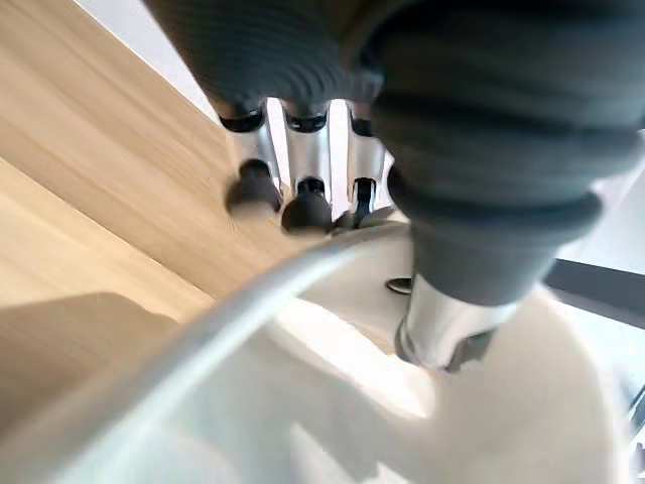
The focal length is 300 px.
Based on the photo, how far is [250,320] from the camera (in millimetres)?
90

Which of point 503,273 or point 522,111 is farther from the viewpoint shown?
point 503,273

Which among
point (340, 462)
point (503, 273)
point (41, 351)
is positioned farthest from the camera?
point (340, 462)

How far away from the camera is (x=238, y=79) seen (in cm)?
6.8

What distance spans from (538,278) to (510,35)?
5.2 centimetres

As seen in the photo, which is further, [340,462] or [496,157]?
[340,462]

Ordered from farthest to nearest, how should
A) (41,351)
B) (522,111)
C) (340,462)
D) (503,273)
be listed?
(340,462) > (41,351) > (503,273) > (522,111)

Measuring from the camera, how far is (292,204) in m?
0.129

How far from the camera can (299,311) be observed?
171 millimetres

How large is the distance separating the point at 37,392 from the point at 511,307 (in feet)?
0.509

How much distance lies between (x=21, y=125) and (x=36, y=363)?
11.2 centimetres

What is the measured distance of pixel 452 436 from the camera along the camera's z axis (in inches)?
7.08

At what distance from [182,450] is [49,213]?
0.414 ft

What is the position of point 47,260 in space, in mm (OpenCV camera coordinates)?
(-126, 5, 134)

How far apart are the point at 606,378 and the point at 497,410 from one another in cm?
5.5

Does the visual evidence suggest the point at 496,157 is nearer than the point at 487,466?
Yes

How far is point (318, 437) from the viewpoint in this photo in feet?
0.534

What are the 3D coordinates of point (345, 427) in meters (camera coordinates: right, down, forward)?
(0.008, 0.103, 0.178)

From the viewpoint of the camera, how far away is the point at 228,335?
83 mm

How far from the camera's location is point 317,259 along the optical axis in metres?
0.091

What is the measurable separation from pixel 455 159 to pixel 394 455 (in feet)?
0.593

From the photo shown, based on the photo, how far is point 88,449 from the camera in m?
0.070

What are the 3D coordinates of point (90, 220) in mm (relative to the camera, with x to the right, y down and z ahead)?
(-126, -15, 159)
